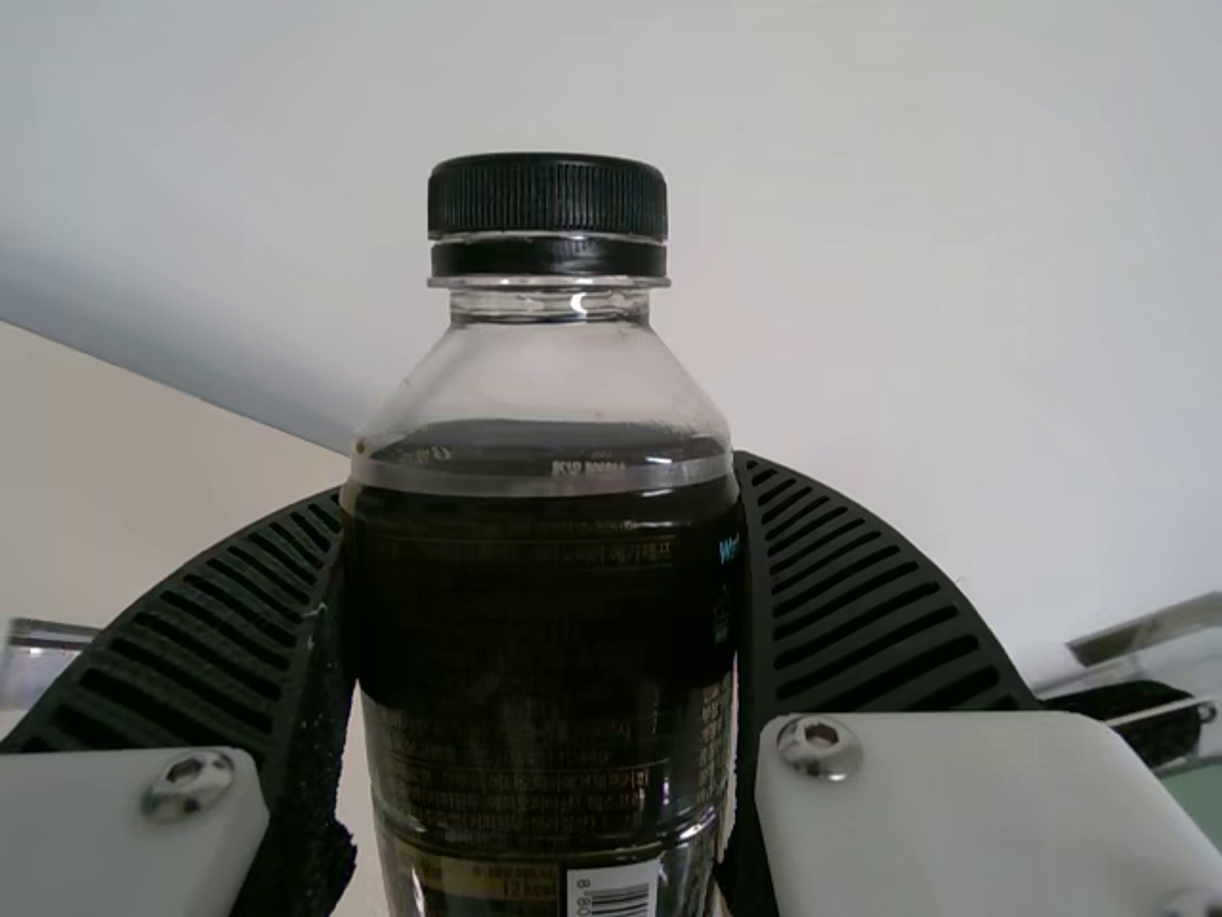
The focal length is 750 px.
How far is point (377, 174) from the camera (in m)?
0.51
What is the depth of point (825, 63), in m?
0.49
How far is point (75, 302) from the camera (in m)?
0.54
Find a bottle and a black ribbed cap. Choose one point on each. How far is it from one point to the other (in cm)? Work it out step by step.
Bottle: pixel (545, 543), depth ≈ 9.1 cm
Black ribbed cap: pixel (493, 191), depth ≈ 10.0 cm
Offset in the image plane ≈ 4.7 cm
Depth offset = 10.0 - 9.1 = 0.9 cm
Total distance = √(offset in the image plane² + depth offset²) = √(4.7² + 0.9²) = 4.8 cm
